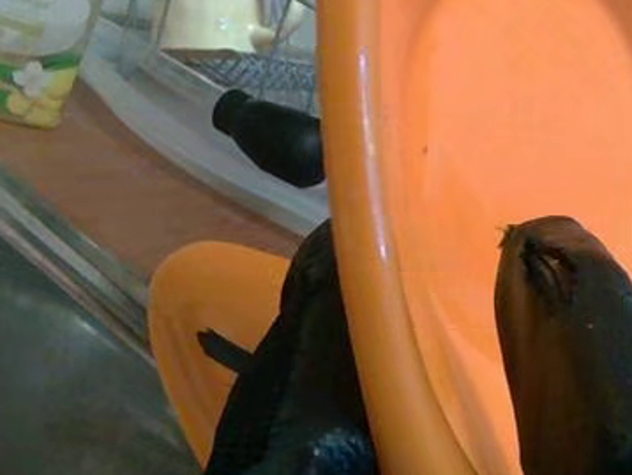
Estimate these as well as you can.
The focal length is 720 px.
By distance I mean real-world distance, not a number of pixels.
Input: Kindly provide the distance between point (x=562, y=57) and point (x=73, y=262). A rough figure will do. Reply in plain English.
Output: Best guess: 0.22m.
Input: Kindly provide the distance between point (x=519, y=124) and point (x=150, y=152). A rough figure will do. Reply in plain English.
Output: Best guess: 0.34m.
Input: Kindly provide the distance between point (x=576, y=246) and point (x=440, y=92). A rough figure will do. Reply in plain English.
Output: Best guess: 0.05m.
Input: camera-to-point (x=150, y=152) minus camera-to-point (x=269, y=433)? A rough figure will do. Reply in plain English.
Output: by 0.38m
Input: What's the distance to point (x=440, y=92) from the camera position? A rough figure will do. Reply in plain English.
Output: Maybe 0.12m.
Input: Which is the closer of the two, point (x=576, y=246) or point (x=519, y=124)? Reply in plain English.
Output: It's point (x=576, y=246).
